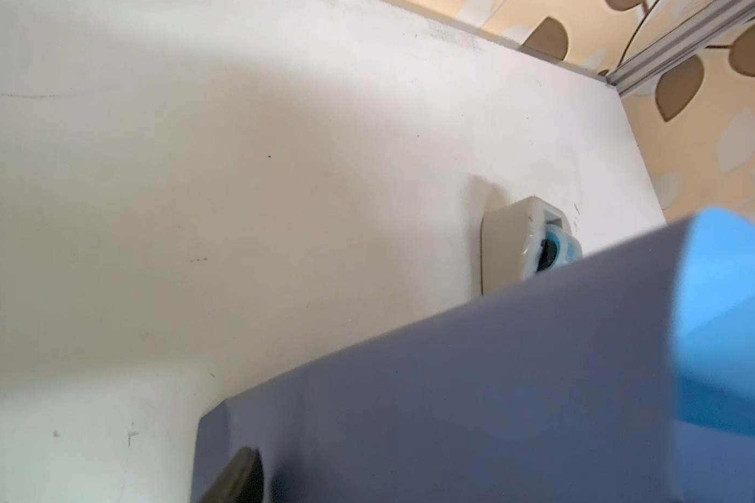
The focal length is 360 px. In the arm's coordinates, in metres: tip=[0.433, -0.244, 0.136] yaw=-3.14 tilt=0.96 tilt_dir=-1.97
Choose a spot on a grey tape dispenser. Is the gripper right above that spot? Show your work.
Grey tape dispenser: at (510, 243)
Going straight down, the gripper lands at: (247, 446)
Offset right in the image: about 0.184 m
Offset up in the image: about 0.135 m
Image right, in the arm's axes = (cos(yaw), sin(yaw)) = (cos(-3.14), sin(-3.14)) = (-1.000, -0.002)
Image up, in the arm's axes = (-sin(yaw), cos(yaw)) = (0.002, -1.000)
Move = offset right * image right + offset up * image up = 0.184 * (-1.000, -0.002) + 0.135 * (0.002, -1.000) = (-0.184, -0.135) m
Goal = tip + move = (0.433, -0.244) + (-0.184, -0.135) = (0.249, -0.379) m
Distance to move = sqrt((-0.184)^2 + (-0.135)^2) = 0.228 m
Lined up (within 0.02 m)? 0.228 >= 0.02, so no
